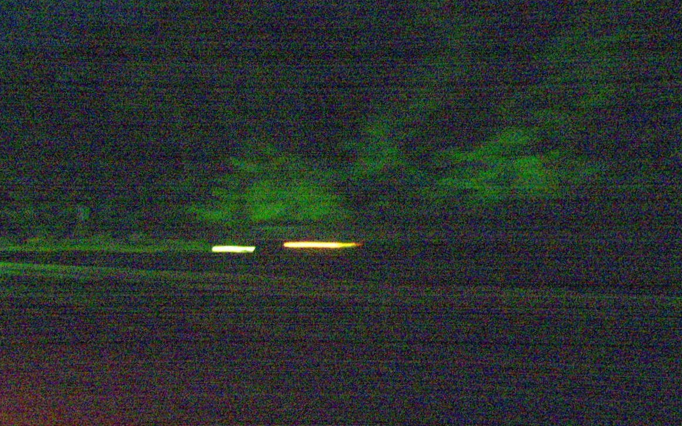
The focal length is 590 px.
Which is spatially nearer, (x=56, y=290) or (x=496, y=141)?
(x=56, y=290)

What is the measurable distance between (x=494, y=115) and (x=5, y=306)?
23.3 meters

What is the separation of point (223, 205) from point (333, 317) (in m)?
28.6

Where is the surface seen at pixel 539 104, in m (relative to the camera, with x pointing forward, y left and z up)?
(31.15, -9.97, 5.30)

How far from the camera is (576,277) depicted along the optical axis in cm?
741

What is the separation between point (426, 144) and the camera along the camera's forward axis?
28.9 m

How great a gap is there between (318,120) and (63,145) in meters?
26.5

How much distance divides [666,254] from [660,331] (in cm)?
99

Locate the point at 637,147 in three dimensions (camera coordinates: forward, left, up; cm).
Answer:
(2976, -1404, 300)

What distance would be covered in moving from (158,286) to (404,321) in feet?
17.9

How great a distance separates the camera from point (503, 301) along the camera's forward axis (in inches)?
283

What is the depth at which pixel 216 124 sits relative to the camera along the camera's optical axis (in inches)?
1645

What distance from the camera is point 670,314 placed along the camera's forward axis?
6254 millimetres

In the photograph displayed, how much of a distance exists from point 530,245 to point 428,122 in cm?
2255

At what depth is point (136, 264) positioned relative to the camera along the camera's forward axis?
12.2 meters

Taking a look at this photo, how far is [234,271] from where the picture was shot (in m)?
10.5

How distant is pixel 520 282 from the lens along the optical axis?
7323 mm

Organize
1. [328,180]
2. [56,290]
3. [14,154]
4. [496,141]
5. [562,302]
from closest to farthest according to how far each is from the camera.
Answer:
[562,302] → [56,290] → [496,141] → [328,180] → [14,154]

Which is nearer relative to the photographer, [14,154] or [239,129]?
[239,129]

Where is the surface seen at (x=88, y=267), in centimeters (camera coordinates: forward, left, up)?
(1233, 550, -115)

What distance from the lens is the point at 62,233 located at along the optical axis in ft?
155

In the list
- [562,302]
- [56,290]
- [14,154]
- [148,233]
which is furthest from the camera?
[14,154]

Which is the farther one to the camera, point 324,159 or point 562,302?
point 324,159
